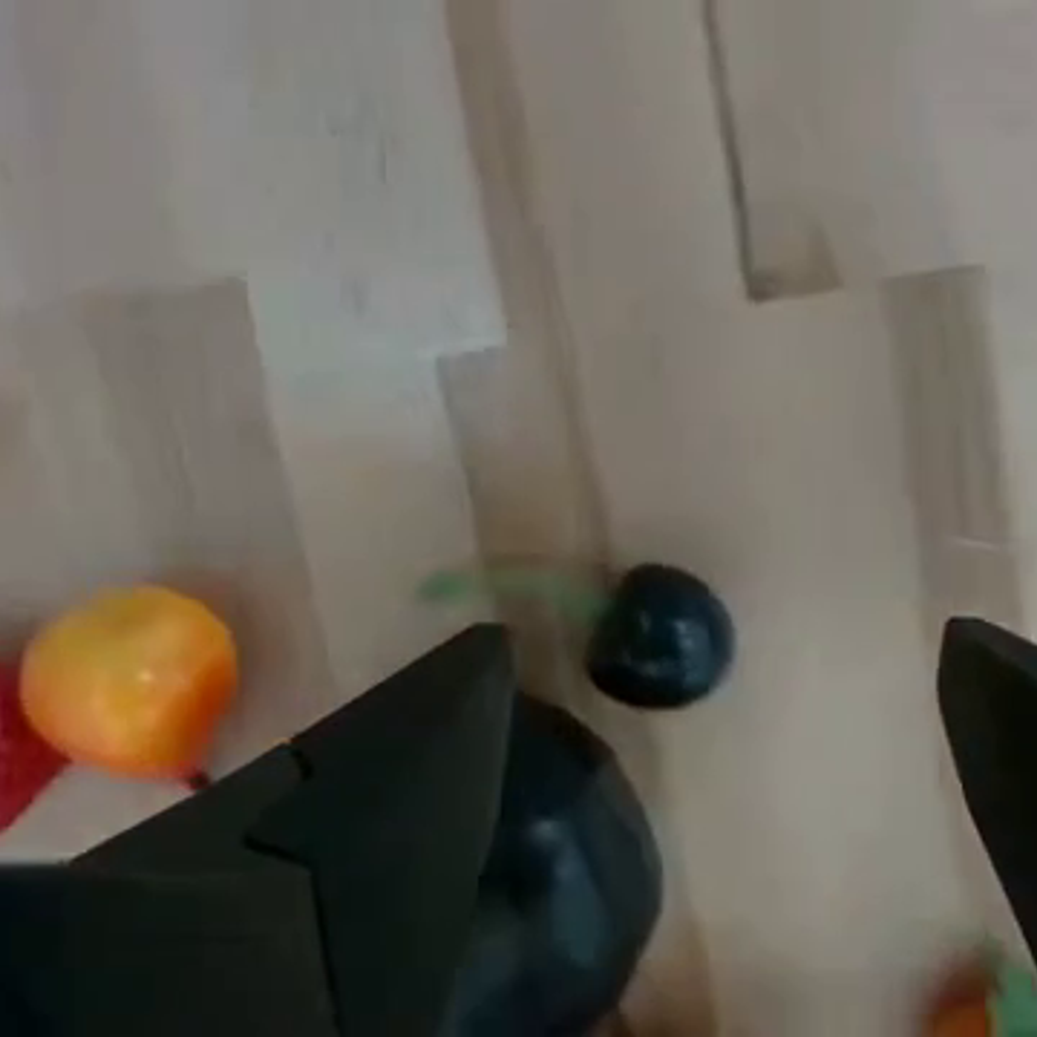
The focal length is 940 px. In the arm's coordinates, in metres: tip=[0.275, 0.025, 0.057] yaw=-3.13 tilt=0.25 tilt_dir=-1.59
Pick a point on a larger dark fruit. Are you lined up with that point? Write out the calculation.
Larger dark fruit: pixel (563, 868)
Going straight down, the gripper lands at: (716, 592)
Gap right in the image ~ -0.024 m
Gap up in the image ~ -0.040 m
Image right, in the arm's axes = (cos(yaw), sin(yaw)) = (cos(-3.13), sin(-3.13)) = (-1.000, -0.012)
Image up, in the arm's axes = (-sin(yaw), cos(yaw)) = (0.012, -1.000)
Move = gap right * image right + gap up * image up = -0.024 * (-1.000, -0.012) + (-0.040) * (0.012, -1.000) = (0.024, 0.040) m
Goal = tip + move = (0.275, 0.025) + (0.024, 0.040) = (0.299, 0.065) m
Distance to move = sqrt(0.024**2 + 0.040**2) = 0.047 m
Lined up (within 0.02 m)? 0.047 >= 0.02, so no
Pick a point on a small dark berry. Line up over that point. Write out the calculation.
Small dark berry: pixel (658, 635)
Going straight down, the gripper lands at: (716, 592)
Gap right in the image ~ -0.009 m
Gap up in the image ~ -0.006 m
Image right, in the arm's axes = (cos(yaw), sin(yaw)) = (cos(-3.13), sin(-3.13)) = (-1.000, -0.012)
Image up, in the arm's axes = (-sin(yaw), cos(yaw)) = (0.012, -1.000)
Move = gap right * image right + gap up * image up = -0.009 * (-1.000, -0.012) + (-0.006) * (0.012, -1.000) = (0.009, 0.006) m
Goal = tip + move = (0.275, 0.025) + (0.009, 0.006) = (0.284, 0.031) m
Distance to move = sqrt(0.009**2 + 0.006**2) = 0.011 m
Lined up before moving (within 0.02 m)? 0.011 < 0.02, so yes
